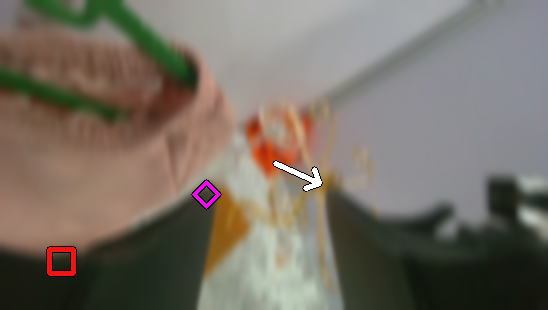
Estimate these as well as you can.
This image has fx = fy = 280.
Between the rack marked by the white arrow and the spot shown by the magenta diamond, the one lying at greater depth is the rack marked by the white arrow.
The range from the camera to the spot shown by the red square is 4.2 centimetres.
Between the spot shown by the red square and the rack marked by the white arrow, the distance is 34.1 centimetres.
